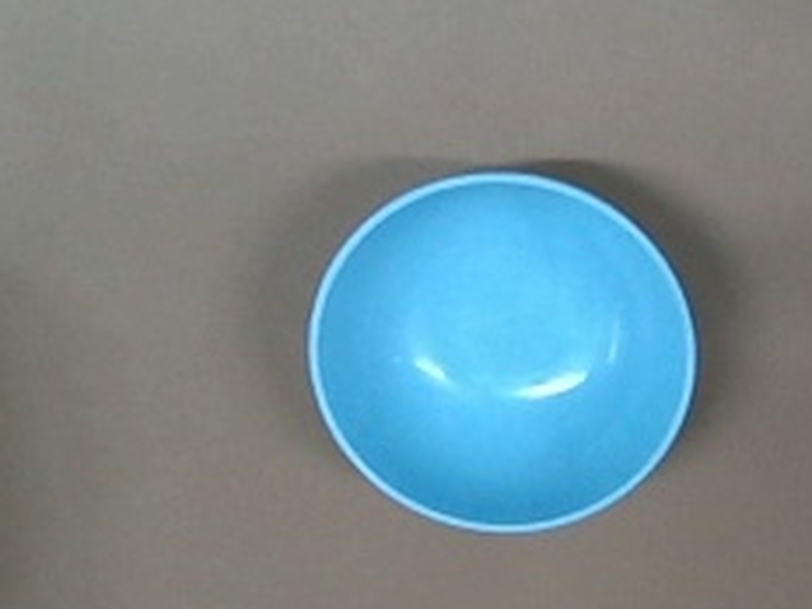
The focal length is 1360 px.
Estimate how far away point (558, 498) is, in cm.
50.4
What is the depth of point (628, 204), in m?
0.516
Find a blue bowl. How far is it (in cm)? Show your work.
Pixel: (498, 334)
Edges: (309, 351), (694, 351)
Size in the image = 694 - 309 = 385 px
True size ~ 13.7 cm
Distance from the camera = focal length * true size / size in the image = 1360 * 13.7 / 385 = 48.4 cm
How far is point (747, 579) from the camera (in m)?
0.564
